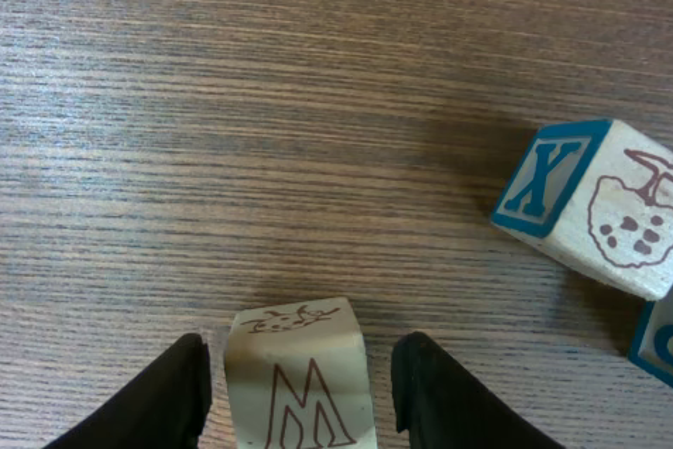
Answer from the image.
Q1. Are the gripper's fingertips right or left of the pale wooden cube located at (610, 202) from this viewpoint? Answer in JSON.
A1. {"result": "left"}

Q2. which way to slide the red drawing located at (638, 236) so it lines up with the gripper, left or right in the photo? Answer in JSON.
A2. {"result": "left"}

